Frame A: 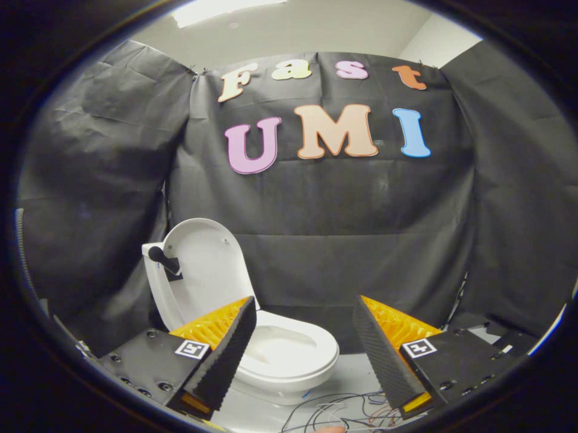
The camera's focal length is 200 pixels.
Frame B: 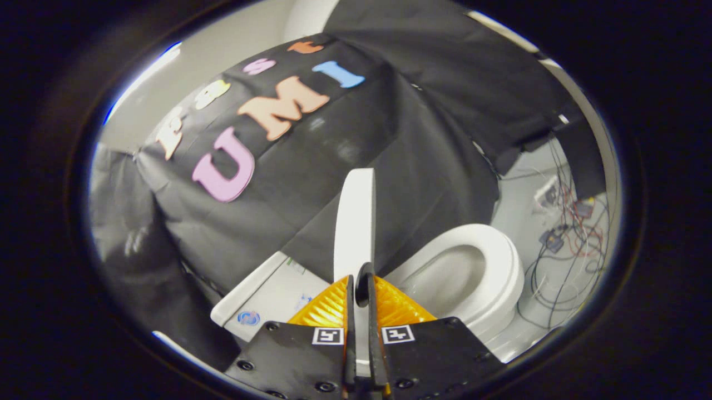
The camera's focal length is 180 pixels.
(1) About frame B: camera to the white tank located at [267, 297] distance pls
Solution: 0.333 m
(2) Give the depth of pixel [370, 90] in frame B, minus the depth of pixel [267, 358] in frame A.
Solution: 0.290 m
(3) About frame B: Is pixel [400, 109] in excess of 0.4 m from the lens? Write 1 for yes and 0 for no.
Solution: 1
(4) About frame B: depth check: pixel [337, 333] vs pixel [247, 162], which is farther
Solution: Pixel [247, 162]
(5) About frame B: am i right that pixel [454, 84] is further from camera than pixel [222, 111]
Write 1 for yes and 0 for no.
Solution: 1
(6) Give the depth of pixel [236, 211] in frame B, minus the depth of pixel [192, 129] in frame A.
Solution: -0.284 m
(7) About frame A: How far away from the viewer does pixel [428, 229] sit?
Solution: 0.706 m
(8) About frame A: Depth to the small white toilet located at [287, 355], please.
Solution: 0.476 m
